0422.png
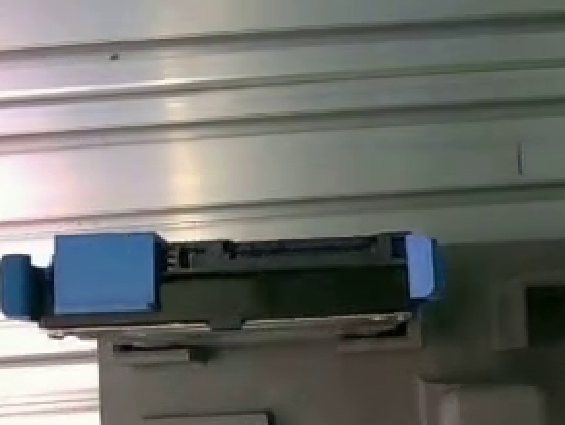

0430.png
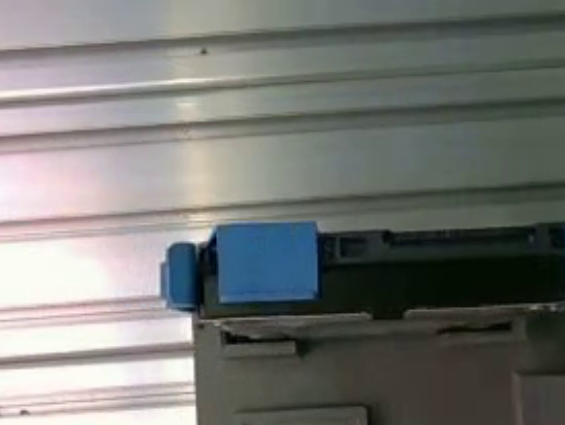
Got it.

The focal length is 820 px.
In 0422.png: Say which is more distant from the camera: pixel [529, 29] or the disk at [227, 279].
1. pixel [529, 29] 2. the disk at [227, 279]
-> 1
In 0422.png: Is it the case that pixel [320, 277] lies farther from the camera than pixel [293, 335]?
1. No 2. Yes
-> 1
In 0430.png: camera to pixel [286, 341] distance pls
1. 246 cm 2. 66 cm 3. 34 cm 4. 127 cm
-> 3
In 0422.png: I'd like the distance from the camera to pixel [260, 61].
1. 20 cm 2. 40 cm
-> 2
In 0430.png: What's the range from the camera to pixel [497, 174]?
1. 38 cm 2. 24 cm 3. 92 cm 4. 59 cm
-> 1
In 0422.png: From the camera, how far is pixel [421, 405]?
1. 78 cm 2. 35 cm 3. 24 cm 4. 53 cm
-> 2
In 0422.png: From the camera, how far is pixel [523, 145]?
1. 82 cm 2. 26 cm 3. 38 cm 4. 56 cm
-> 3
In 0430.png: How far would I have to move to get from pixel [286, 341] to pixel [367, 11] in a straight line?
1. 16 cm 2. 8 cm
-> 1
